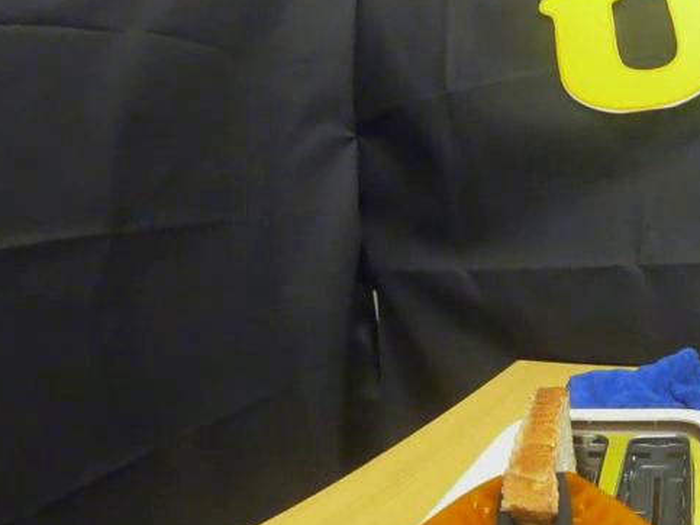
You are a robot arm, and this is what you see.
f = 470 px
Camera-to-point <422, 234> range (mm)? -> approx. 859 mm
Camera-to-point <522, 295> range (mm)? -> approx. 727 mm
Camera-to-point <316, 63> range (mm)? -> approx. 858 mm
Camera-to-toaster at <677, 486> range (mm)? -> approx. 122 mm
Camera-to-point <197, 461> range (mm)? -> approx. 698 mm
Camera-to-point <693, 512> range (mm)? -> approx. 102 mm
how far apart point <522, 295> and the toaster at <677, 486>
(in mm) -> approx. 629 mm
